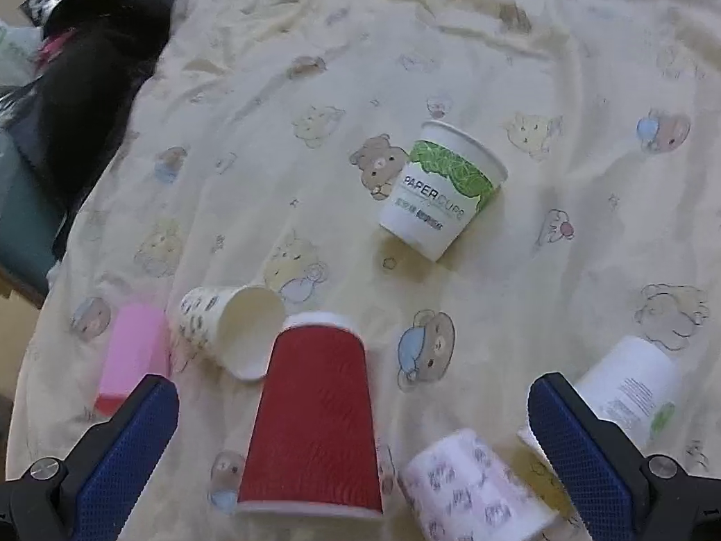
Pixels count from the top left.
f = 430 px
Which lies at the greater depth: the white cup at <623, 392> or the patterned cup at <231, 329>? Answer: the patterned cup
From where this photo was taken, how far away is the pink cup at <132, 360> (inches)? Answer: 12.1 inches
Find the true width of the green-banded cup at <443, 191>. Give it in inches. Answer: 2.3 inches
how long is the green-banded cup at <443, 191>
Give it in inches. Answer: 3.3 inches
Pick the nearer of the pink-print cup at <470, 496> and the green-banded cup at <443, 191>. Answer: the pink-print cup
